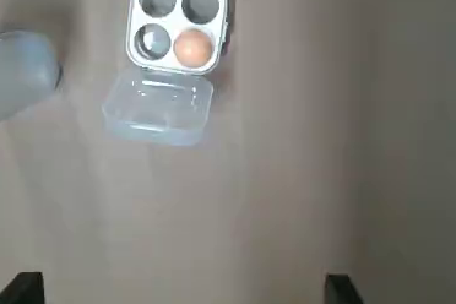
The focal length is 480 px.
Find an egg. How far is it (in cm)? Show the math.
Pixel: (193, 47)
Endpoints: (174, 49), (212, 49)
Apparent size = 212 - 174 = 38 px
Actual size ~ 4.0 cm
Depth = focal length * actual size / apparent size = 480 * 4.0 / 38 = 50.5 cm
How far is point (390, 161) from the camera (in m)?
0.576
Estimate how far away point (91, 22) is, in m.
0.552
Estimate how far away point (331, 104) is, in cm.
56.2
